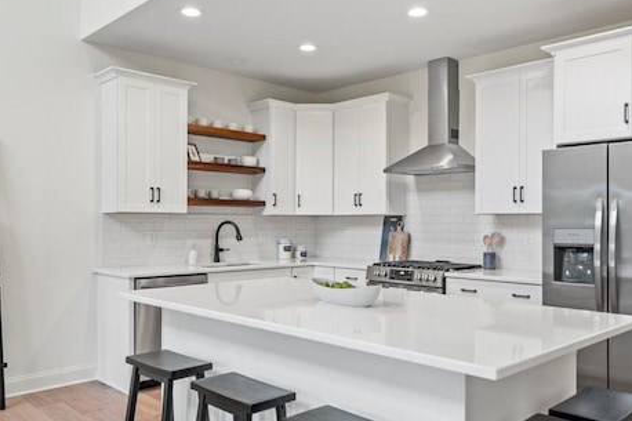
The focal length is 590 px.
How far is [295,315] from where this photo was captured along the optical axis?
238 cm

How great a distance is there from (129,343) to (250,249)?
1.75 m

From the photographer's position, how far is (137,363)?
2.81 meters

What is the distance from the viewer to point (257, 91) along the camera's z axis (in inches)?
234

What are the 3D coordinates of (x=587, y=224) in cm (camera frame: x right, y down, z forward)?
(160, 8, 342)

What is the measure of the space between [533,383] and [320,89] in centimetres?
461

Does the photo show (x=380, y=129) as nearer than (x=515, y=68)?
No

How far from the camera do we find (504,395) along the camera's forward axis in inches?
79.4

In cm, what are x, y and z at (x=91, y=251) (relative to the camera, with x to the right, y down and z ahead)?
(-181, 34, 476)

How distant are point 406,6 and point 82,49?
2587 millimetres

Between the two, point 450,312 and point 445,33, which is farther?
point 445,33

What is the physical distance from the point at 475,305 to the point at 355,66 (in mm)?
3275

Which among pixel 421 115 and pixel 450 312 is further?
pixel 421 115

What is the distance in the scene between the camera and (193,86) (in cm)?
519

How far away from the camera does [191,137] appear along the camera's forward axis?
17.5 feet

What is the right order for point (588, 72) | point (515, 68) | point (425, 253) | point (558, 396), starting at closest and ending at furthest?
1. point (558, 396)
2. point (588, 72)
3. point (515, 68)
4. point (425, 253)

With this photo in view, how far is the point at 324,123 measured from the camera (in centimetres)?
585

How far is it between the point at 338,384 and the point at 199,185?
3.47 metres

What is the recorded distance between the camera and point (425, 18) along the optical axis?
4.13 metres

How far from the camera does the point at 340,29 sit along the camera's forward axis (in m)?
4.39

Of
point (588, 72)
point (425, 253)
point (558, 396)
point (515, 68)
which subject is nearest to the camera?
point (558, 396)

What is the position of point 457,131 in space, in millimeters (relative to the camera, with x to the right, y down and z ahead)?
(1207, -669, 4993)

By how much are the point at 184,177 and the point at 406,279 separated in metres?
2.05
